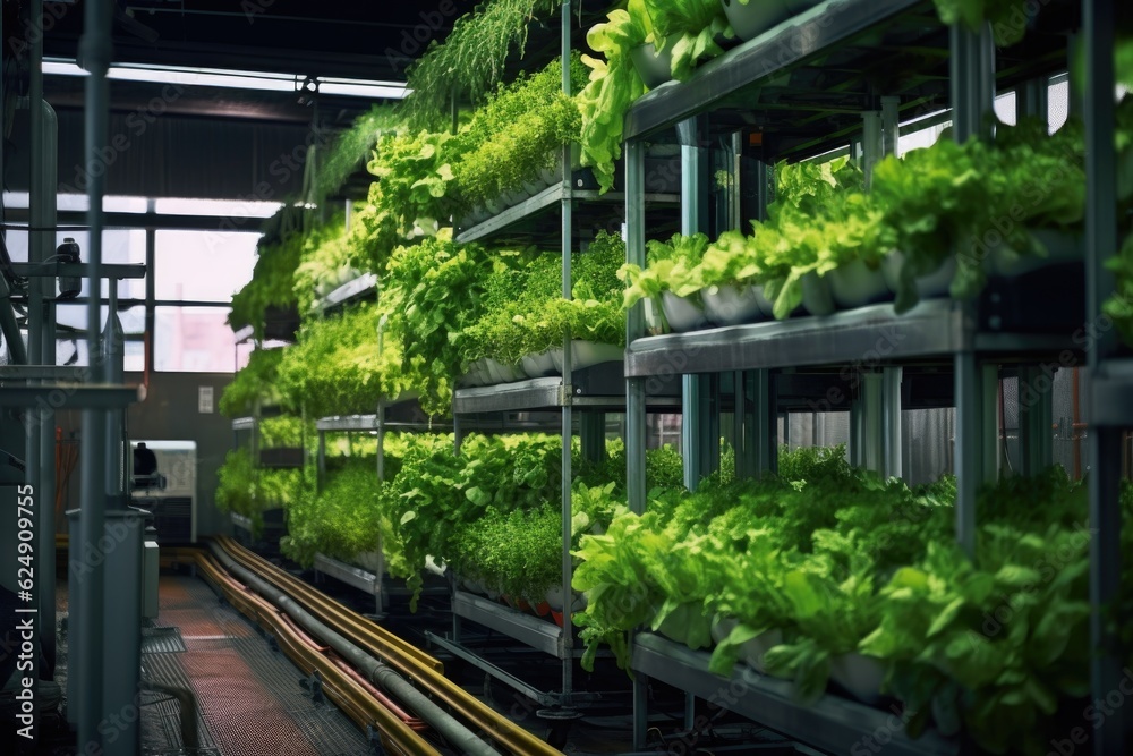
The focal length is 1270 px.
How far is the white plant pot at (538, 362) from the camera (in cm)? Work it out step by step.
Opposite edges: (521, 366), (560, 366)
Physical span ≈ 18.4 cm
Span in pixels = 560 − 521 = 39 px
Depth = focal length × physical span / span in pixels = 1270 × 18.4 / 39 = 599.2 cm
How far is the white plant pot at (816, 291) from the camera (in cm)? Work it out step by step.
Opposite edges: (814, 272), (814, 315)
Physical span ≈ 11.7 cm
Span in pixels = 315 − 272 = 43 px
Depth = focal length × physical span / span in pixels = 1270 × 11.7 / 43 = 345.6 cm
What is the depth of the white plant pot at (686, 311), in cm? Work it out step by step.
Opposite edges: (663, 311), (703, 311)
Physical span ≈ 13.8 cm
Span in pixels = 703 − 663 = 40 px
Depth = focal length × physical span / span in pixels = 1270 × 13.8 / 40 = 438.1 cm
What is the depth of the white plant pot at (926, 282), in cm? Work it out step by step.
Opposite edges: (882, 266), (954, 276)
Physical span ≈ 17.3 cm
Span in pixels = √((954 − 882)² + (276 − 266)²) = 73 px
Depth = focal length × physical span / span in pixels = 1270 × 17.3 / 73 = 301.0 cm
